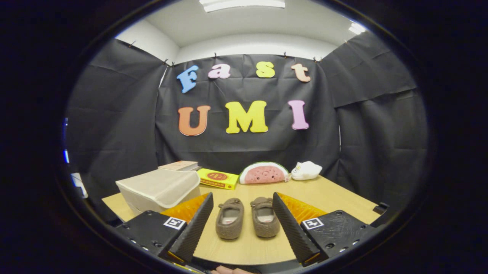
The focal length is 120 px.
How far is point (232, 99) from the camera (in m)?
1.073
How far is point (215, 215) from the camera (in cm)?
34.9
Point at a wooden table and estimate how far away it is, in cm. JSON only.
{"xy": [328, 198], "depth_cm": 40.3}
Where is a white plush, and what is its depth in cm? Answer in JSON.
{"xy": [306, 170], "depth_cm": 66.6}
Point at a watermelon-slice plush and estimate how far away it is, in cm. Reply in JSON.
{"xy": [264, 173], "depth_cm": 69.1}
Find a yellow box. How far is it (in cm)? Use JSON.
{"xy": [217, 178], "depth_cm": 67.0}
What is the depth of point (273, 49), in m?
1.132
